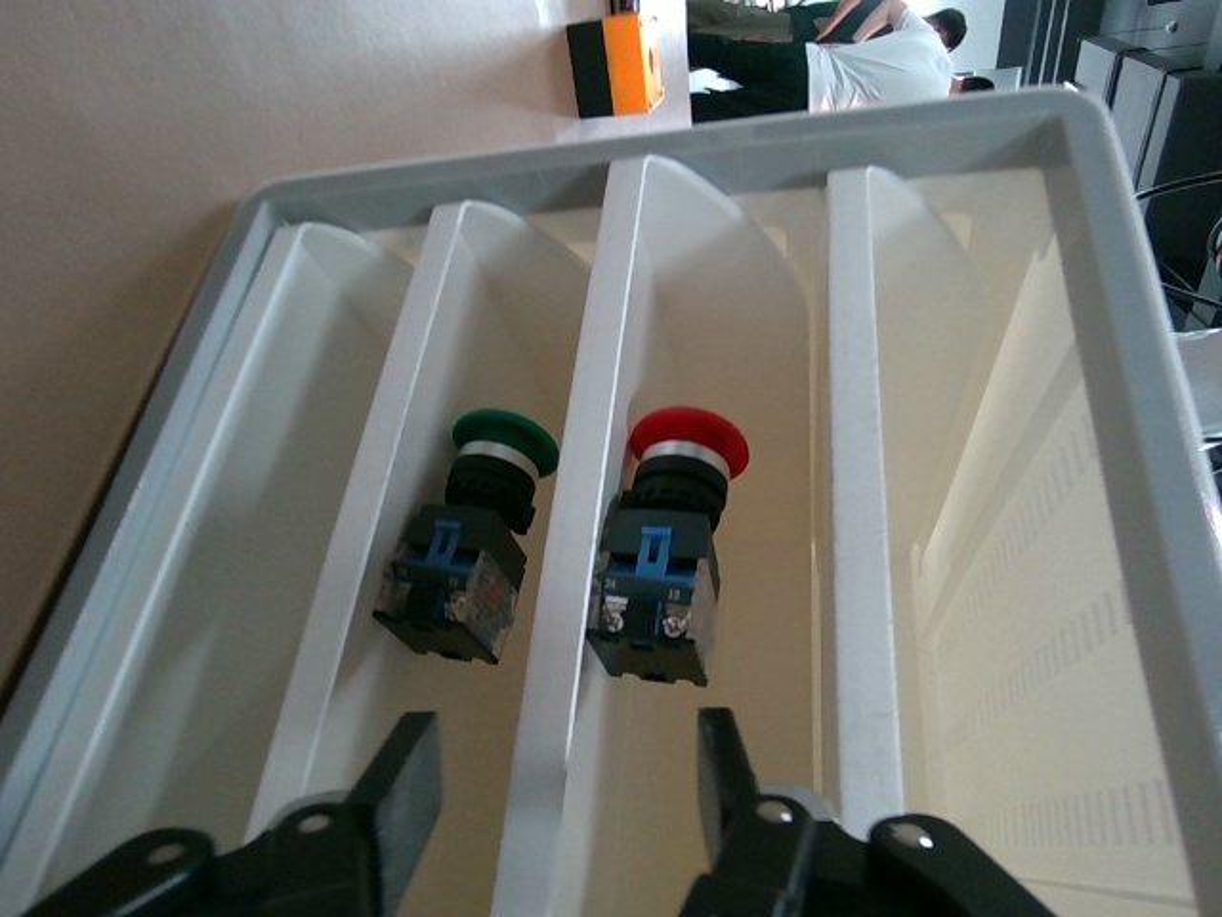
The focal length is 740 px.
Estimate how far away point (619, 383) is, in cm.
20.8
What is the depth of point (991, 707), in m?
0.31
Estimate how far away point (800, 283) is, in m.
0.27
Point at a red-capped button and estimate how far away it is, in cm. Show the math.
Location: (690, 425)
Opposite edges: (635, 427), (748, 448)
Size in the image = sqrt((748 - 635)**2 + (448 - 427)**2) = 115 px
True size ~ 3.5 cm
Depth = focal length * true size / size in the image = 740 * 3.5 / 115 = 22.5 cm
